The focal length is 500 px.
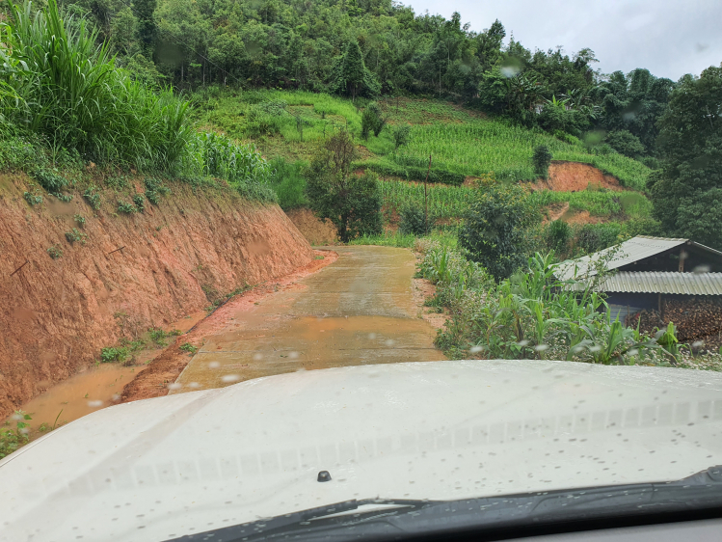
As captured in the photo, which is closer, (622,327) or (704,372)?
(704,372)

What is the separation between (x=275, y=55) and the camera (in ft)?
154

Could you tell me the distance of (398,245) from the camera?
70.4 ft

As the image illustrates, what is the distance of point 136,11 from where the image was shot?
1675 inches

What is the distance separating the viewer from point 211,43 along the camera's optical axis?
4367 centimetres

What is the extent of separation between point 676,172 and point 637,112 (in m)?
2.88

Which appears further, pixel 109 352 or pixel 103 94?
pixel 103 94

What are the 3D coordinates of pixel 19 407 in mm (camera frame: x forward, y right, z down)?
(3769, -2598, 1038)

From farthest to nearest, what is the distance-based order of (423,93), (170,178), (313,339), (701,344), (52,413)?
(423,93) → (170,178) → (313,339) → (701,344) → (52,413)

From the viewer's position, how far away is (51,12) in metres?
5.59

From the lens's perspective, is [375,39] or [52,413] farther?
[375,39]

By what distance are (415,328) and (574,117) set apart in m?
8.98

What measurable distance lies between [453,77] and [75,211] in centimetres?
5492

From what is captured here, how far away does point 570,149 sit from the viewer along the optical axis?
15.3m

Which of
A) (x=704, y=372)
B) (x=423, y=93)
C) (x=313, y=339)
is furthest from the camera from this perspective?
(x=423, y=93)

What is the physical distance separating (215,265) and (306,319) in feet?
8.93

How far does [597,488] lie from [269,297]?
7529 mm

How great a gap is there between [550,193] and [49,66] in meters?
9.25

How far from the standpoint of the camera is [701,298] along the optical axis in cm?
457

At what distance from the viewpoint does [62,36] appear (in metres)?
5.65

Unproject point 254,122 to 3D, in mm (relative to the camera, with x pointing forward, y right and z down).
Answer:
(36460, -7881, -10892)

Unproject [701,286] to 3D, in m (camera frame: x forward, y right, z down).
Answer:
(4.44, 3.05, 0.14)

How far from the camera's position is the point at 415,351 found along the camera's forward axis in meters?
5.16
